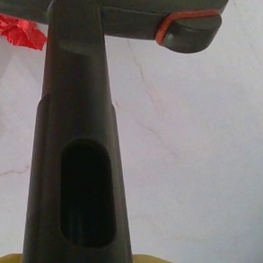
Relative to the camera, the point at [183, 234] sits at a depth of 30 centimeters.
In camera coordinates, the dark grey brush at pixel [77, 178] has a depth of 9 centimeters.
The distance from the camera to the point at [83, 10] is 13 centimeters.
